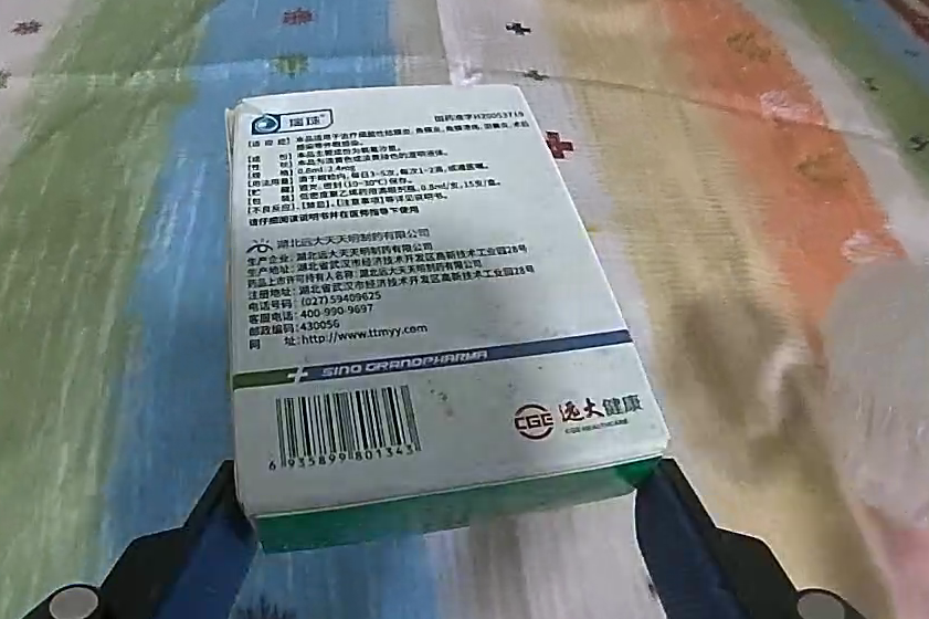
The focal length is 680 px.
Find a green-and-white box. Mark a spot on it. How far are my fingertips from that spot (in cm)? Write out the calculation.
Where the fingertips would meet: pixel (446, 483), depth ≈ 13.1 cm
Green-and-white box: pixel (433, 360), depth ≈ 11.1 cm
Ahead = object depth − fingertip depth = 11.1 − 13.1 = -2.0 cm
Right of the fingertips ≈ -0.2 cm
Down from the fingertips ≈ -2.6 cm
Total distance = √(ahead² + right² + down²) = √((-2.0)² + (-0.2)² + (-2.6)²) = 3.3 cm
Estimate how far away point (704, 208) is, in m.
0.348
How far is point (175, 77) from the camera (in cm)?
34.8
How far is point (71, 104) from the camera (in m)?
0.325
